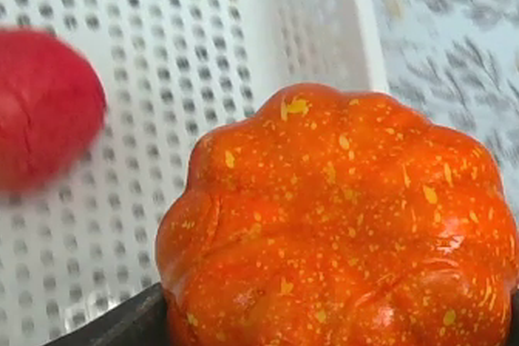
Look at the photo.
**Would the red fruit at pixel (10, 98) lead if the orange pumpkin at pixel (340, 260) and the red fruit at pixel (10, 98) got reeled in toward the camera together?**
No

**After mirroring the image left-to-right, would the orange pumpkin at pixel (340, 260) sit to the left or right of the red fruit at pixel (10, 98)?**
Left

**Scrolling through this picture from its lower end, which of the orange pumpkin at pixel (340, 260) or the red fruit at pixel (10, 98) do you come across first?**
The orange pumpkin

**Suppose a person claims the red fruit at pixel (10, 98) is closer to the lens than the orange pumpkin at pixel (340, 260). Is that person right or wrong?**
Wrong

**If I poke the orange pumpkin at pixel (340, 260) on its right side, will it slide toward the centre of the photo?**
Yes

**Which side of the frame, right or left, holds the red fruit at pixel (10, 98)?**
Left

